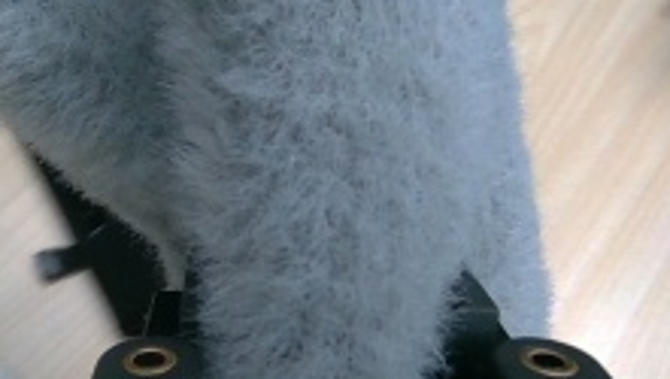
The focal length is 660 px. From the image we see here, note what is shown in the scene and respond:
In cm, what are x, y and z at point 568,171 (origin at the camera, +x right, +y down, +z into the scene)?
(12.8, -1.0, 38.6)

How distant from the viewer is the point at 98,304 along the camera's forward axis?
27.8cm

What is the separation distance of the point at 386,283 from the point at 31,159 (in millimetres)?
267

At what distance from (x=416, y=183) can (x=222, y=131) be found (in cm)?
2.5

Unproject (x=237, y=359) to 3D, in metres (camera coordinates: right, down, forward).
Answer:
(-0.011, 0.020, 0.075)

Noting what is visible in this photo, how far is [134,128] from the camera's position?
0.091 m

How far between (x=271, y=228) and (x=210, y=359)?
17 mm

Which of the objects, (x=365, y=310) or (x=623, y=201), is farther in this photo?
(x=623, y=201)

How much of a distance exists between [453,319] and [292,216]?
0.026 meters

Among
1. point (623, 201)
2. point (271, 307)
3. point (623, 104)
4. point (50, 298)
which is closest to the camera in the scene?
point (271, 307)

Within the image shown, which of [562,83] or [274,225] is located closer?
[274,225]

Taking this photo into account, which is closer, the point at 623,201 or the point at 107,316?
the point at 107,316

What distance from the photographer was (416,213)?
0.271 ft

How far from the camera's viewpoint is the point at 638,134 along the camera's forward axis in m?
0.414

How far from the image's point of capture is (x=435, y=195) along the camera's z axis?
8.5cm

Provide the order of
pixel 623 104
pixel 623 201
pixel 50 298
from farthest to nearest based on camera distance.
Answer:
pixel 623 104, pixel 623 201, pixel 50 298

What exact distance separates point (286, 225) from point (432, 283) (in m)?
0.020

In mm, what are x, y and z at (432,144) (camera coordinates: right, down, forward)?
(12, -6, 85)

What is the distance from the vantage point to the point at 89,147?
91 millimetres

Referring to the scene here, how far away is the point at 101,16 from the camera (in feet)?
0.292

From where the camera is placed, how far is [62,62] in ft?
0.289

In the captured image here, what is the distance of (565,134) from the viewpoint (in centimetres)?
39.9

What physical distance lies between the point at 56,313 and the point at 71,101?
211 millimetres
